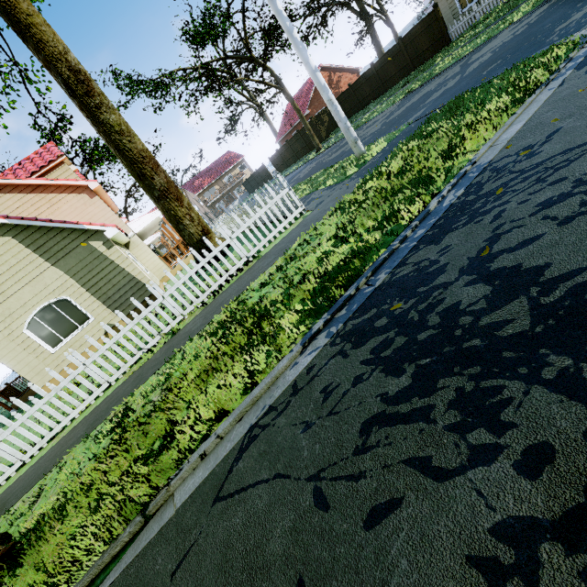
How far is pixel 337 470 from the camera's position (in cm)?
165

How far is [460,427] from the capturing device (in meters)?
1.41

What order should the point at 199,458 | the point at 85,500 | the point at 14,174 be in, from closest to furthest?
the point at 199,458 → the point at 85,500 → the point at 14,174

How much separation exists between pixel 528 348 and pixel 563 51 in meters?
5.97

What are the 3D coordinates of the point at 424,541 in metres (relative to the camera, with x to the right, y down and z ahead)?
(0.52, 0.99, 1.17)

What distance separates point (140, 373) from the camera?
5.51 m

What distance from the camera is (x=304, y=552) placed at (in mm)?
1427

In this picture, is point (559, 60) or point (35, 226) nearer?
point (559, 60)

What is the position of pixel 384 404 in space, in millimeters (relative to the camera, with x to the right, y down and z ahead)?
(553, 675, 1778)

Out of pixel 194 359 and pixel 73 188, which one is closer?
pixel 194 359

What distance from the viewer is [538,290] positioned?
1709mm

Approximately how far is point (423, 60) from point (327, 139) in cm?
926

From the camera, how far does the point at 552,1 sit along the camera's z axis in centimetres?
892

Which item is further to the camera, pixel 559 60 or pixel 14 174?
pixel 14 174

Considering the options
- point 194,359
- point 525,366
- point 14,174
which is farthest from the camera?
point 14,174

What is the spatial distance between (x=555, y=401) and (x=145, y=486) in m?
3.03

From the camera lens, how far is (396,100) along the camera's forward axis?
16.1 metres

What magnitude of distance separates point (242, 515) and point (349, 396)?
99 cm

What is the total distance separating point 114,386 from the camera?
607 cm

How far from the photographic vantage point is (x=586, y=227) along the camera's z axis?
184cm

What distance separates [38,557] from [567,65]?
341 inches

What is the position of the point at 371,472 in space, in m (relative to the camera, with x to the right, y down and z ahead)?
(0.40, 0.93, 1.52)

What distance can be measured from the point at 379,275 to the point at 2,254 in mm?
14172
